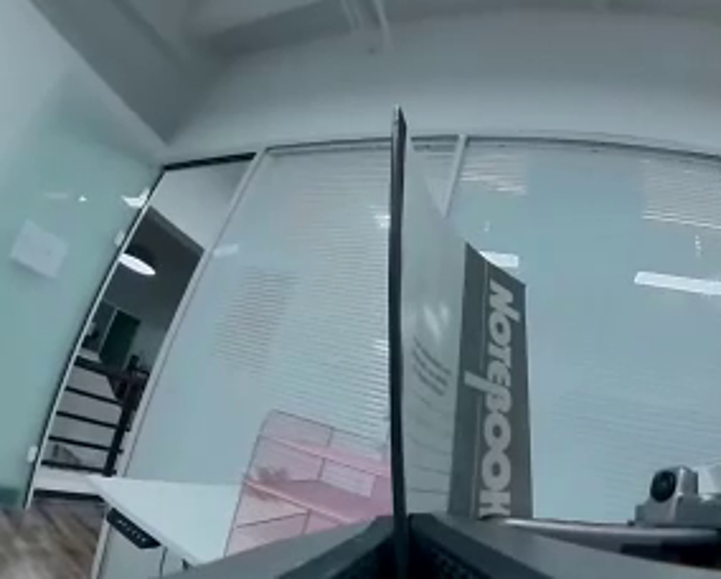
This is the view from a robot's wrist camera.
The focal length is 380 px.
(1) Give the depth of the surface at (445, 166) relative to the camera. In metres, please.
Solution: Approximately 1.52 meters.
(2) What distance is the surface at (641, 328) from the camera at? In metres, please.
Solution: Approximately 0.97 meters.
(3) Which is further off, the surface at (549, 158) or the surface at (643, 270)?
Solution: The surface at (549, 158).
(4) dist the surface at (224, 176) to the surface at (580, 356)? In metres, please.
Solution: Approximately 2.20 meters.
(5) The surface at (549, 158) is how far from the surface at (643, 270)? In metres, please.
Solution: Approximately 0.58 meters.
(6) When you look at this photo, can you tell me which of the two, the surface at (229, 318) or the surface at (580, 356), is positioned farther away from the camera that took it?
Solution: The surface at (229, 318).
